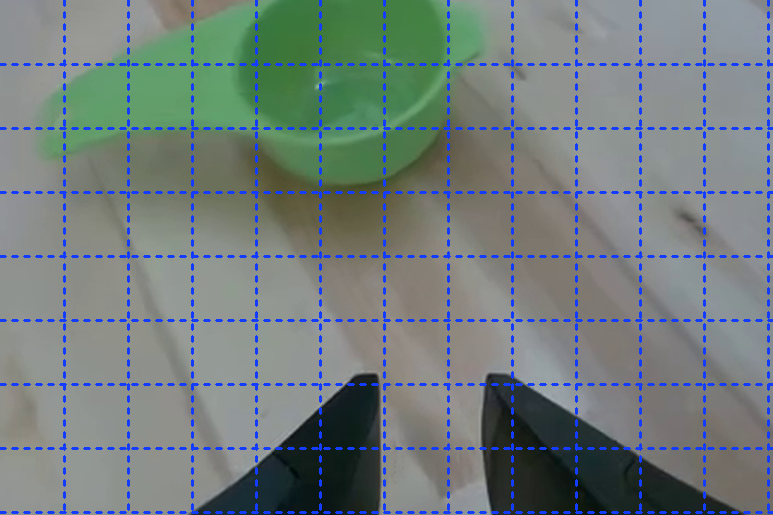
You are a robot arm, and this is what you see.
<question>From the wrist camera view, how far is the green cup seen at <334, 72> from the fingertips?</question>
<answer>13.8 cm</answer>
